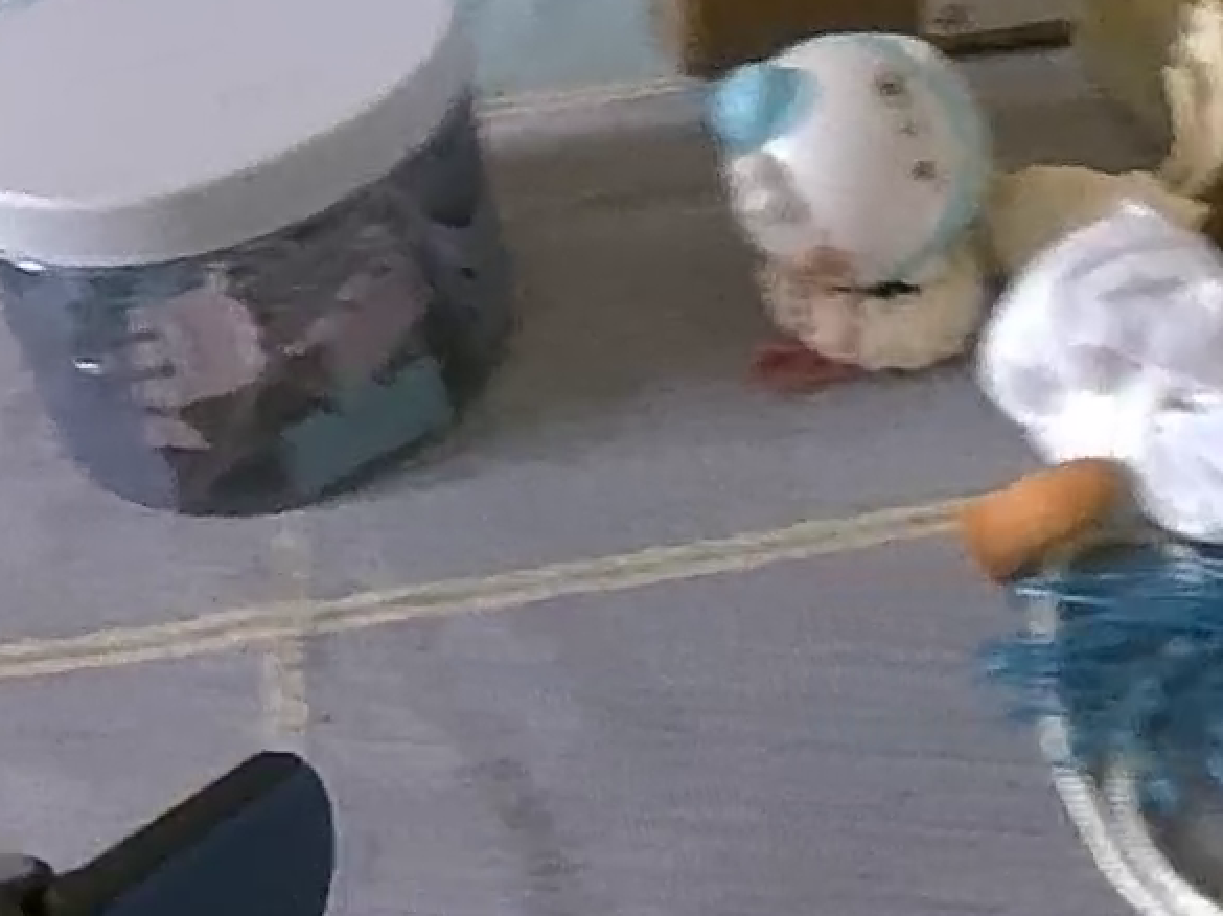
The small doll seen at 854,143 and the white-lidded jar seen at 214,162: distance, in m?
approximately 0.105 metres
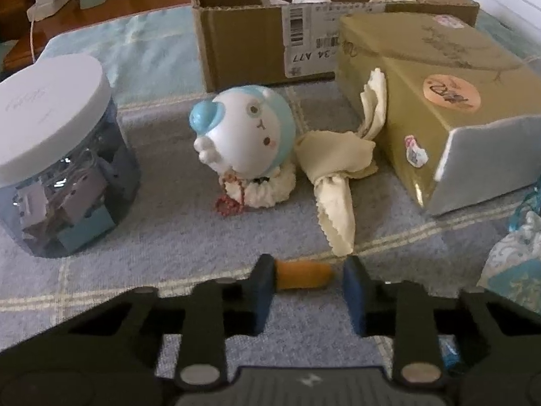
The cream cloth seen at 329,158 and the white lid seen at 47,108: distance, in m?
approximately 0.145 metres
